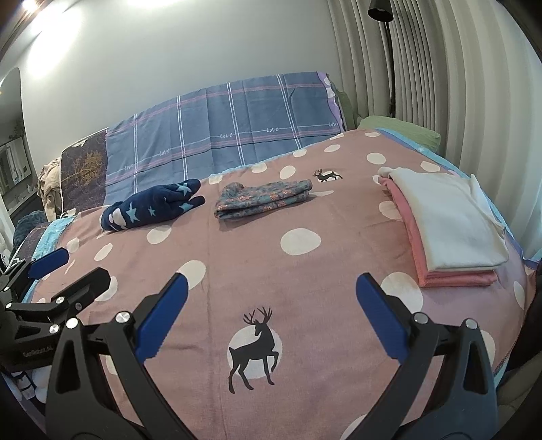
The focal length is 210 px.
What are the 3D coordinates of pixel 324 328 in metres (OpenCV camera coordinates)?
(0.063, 0.135, 0.216)

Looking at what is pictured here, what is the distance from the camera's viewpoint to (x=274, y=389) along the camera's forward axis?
0.538 feet

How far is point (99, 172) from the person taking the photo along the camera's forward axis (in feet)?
3.09

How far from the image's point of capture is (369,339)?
0.19m

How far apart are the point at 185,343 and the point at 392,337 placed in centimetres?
24.7

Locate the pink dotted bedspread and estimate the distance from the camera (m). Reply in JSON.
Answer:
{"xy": [237, 257], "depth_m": 0.345}

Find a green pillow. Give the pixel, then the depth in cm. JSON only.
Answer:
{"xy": [400, 130], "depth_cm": 76.0}

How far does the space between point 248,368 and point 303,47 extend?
1649 mm

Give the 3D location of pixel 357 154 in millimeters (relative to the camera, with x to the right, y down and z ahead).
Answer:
(306, -217, 675)

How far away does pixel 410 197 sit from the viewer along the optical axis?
0.915ft

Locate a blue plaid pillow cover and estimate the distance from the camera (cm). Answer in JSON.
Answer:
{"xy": [220, 132], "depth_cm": 102.6}

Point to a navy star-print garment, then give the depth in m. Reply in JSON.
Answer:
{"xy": [152, 205], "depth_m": 0.463}

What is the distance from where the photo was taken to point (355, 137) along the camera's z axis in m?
0.76

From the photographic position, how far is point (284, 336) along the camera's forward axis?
219mm

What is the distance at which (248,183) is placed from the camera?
31.88 inches

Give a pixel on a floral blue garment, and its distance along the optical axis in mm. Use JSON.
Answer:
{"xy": [263, 200], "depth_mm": 437}

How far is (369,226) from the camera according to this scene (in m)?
0.33

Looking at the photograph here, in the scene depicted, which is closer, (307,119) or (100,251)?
(100,251)

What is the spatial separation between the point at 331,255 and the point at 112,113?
1539mm

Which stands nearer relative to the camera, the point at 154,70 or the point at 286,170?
the point at 286,170

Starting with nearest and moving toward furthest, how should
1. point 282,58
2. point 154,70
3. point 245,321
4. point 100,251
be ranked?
point 245,321, point 100,251, point 154,70, point 282,58

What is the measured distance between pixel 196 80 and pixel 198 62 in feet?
0.44
